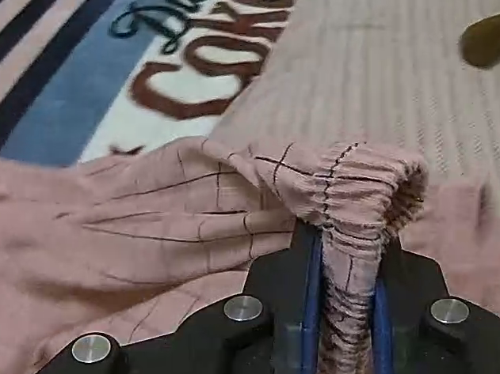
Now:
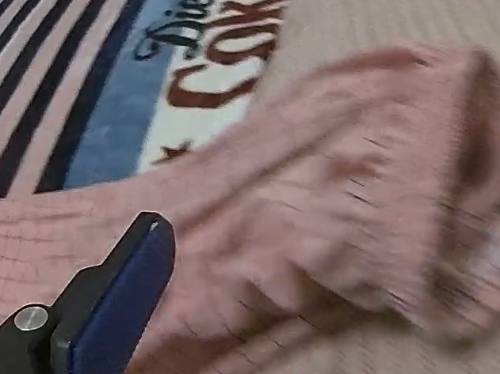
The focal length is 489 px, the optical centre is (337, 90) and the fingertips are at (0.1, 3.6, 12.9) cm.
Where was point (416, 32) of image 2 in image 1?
[410, 110]
